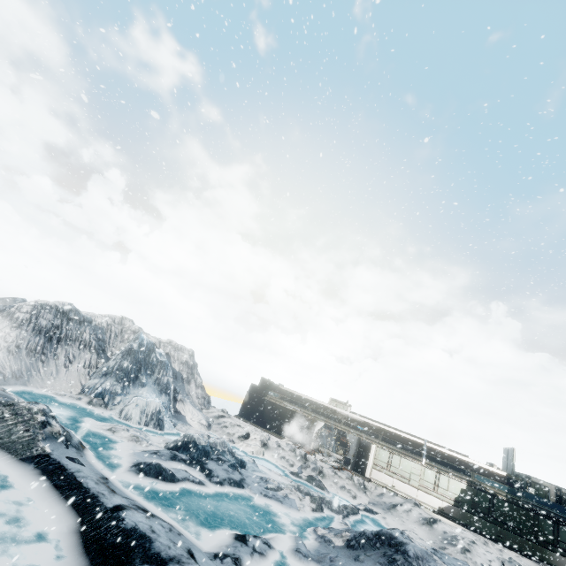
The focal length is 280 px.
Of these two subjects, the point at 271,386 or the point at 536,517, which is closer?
the point at 536,517

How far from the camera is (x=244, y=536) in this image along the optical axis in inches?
376

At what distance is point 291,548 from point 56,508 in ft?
25.7

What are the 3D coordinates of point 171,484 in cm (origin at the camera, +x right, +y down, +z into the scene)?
(-457, 823, 1157)

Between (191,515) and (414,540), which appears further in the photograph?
(414,540)

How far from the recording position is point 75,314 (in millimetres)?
22312

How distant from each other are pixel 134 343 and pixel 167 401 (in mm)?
5656

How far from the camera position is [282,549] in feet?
33.7

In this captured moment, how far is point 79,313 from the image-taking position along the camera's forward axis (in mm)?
22688

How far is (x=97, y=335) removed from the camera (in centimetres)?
2373

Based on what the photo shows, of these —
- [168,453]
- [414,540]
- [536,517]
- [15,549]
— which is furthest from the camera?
[536,517]

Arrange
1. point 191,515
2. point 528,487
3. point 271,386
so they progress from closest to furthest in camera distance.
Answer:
point 191,515
point 528,487
point 271,386

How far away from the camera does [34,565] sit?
234 inches

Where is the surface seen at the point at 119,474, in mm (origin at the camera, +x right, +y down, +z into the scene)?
(-6261, 7347, 10859)

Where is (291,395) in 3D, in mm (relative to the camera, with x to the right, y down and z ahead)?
(962, 12912, 32406)

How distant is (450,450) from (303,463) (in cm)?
1617

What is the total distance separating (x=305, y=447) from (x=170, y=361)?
15653 millimetres

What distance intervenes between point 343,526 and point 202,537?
863cm

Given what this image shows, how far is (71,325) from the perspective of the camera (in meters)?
21.6

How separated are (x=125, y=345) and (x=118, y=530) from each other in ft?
69.9

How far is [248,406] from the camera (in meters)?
31.1

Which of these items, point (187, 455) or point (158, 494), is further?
point (187, 455)

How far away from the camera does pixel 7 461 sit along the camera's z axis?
8.83m
